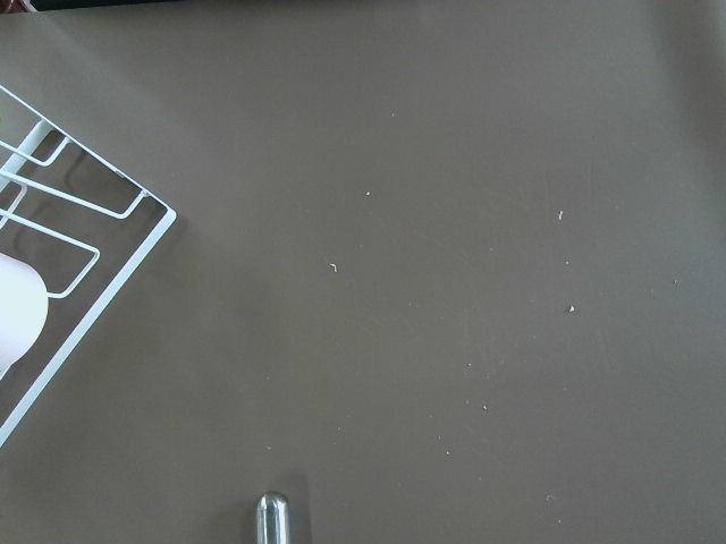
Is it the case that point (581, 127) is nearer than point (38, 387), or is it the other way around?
point (38, 387)

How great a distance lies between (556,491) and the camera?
0.366 metres

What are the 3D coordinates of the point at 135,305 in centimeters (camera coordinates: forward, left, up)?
(39.5, 17.1, -2.3)

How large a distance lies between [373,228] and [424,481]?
0.186m

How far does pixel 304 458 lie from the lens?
37.4cm

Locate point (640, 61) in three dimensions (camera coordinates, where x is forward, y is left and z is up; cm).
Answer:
(42.1, -22.2, 17.1)

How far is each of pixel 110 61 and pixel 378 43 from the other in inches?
8.64

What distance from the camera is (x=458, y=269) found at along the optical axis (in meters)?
0.395

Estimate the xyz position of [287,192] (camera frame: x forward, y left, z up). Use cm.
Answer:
(40.8, 5.9, 6.4)

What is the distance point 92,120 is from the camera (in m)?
0.422

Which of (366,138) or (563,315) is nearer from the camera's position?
(563,315)

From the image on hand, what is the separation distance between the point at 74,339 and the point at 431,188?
0.288 m

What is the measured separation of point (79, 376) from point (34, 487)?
0.082 meters

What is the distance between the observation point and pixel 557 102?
41.6cm

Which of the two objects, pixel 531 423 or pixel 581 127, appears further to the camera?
pixel 581 127

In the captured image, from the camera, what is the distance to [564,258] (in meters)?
0.395

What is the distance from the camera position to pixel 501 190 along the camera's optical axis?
1.328 feet

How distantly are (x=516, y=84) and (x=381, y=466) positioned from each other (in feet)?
1.019

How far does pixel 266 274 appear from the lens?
1.303 feet

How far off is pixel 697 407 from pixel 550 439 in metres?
0.108

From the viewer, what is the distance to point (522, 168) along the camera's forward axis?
40.8 centimetres
